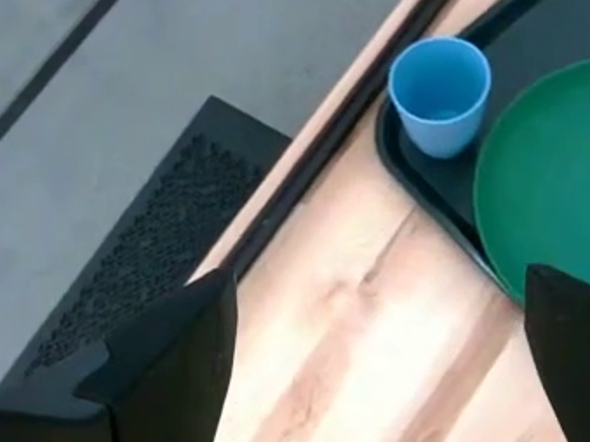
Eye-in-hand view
(1) How far into the scene is the spot at [556, 237], counting from the camera in centimeters? Just the number.
Solution: 46.8
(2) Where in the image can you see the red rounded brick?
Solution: not found
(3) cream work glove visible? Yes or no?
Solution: no
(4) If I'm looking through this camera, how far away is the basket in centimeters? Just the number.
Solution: not in frame
(5) Depth to the spot at [202, 441], please. (Unit: centimeters) Just the number.
Solution: 9.0
